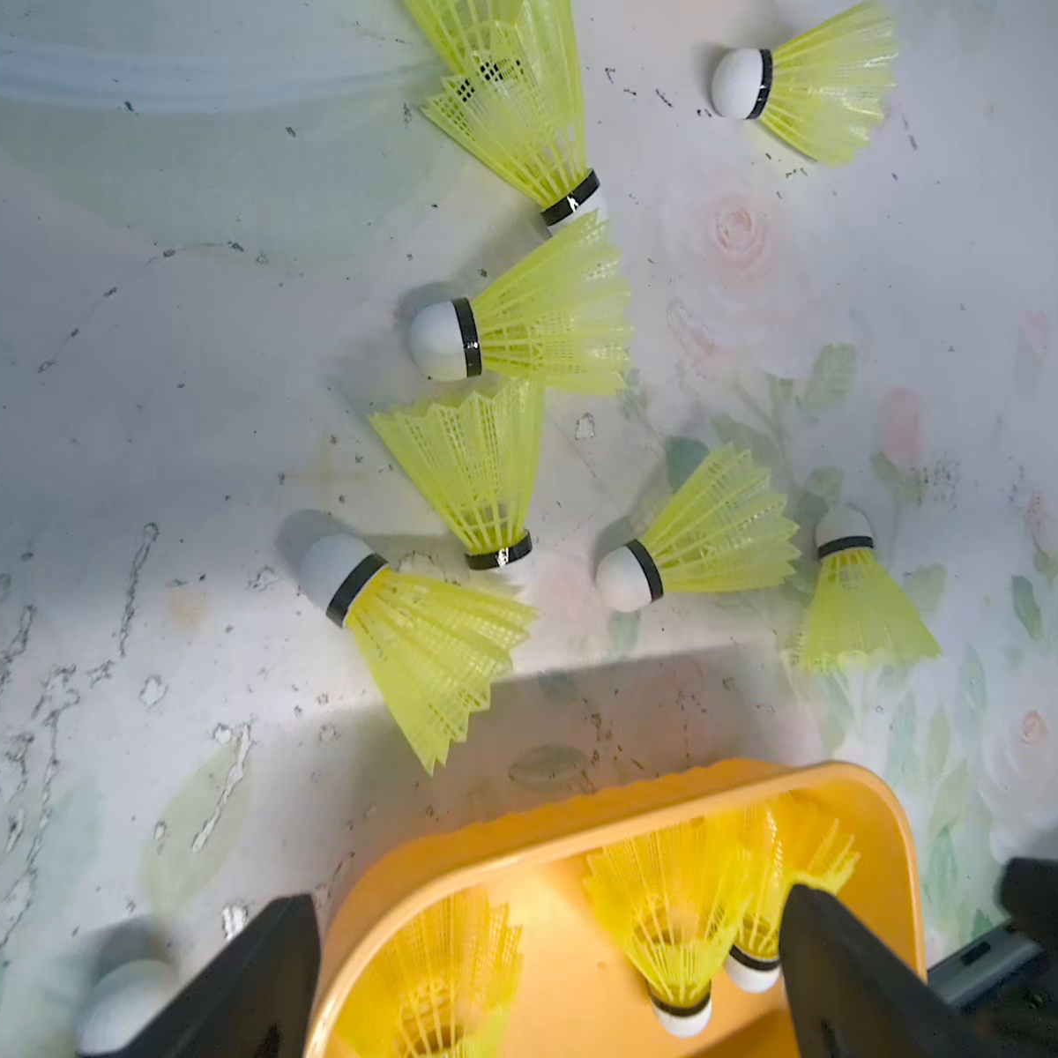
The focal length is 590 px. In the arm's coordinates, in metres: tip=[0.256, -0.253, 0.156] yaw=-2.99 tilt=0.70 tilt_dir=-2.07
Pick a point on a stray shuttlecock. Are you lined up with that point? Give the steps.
Stray shuttlecock: pixel (863, 626)
Spot straight below the gripper: (375, 727)
Offset right in the picture ≈ 0.216 m
Offset up in the picture ≈ 0.033 m
Picture right, in the arm's axes = (cos(yaw), sin(yaw)) = (cos(-2.99), sin(-2.99)) = (-0.989, -0.151)
Picture up, in the arm's axes = (-sin(yaw), cos(yaw)) = (0.151, -0.989)
Move = offset right × picture right + offset up × picture up = 0.216 × (-0.989, -0.151) + 0.033 × (0.151, -0.989) = (-0.209, -0.065) m
Goal = tip + move = (0.256, -0.253) + (-0.209, -0.065) = (0.047, -0.318) m
Distance to move = √((-0.209)² + (-0.065)²) = 0.219 m
Lined up (within 0.02 m)? 0.219 ≥ 0.02, so no
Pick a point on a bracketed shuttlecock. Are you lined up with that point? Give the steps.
Bracketed shuttlecock: pixel (435, 633)
Spot straight below the gripper: (375, 727)
Offset right in the picture ≈ 0.010 m
Offset up in the picture ≈ 0.035 m
Picture right, in the arm's axes = (cos(yaw), sin(yaw)) = (cos(-2.99), sin(-2.99)) = (-0.989, -0.151)
Picture up, in the arm's axes = (-sin(yaw), cos(yaw)) = (0.151, -0.989)
Move = offset right × picture right + offset up × picture up = 0.010 × (-0.989, -0.151) + 0.035 × (0.151, -0.989) = (-0.005, -0.036) m
Goal = tip + move = (0.256, -0.253) + (-0.005, -0.036) = (0.251, -0.289) m
Distance to move = √((-0.005)² + (-0.036)²) = 0.036 m
Lined up (within 0.02 m)? 0.036 ≥ 0.02, so no
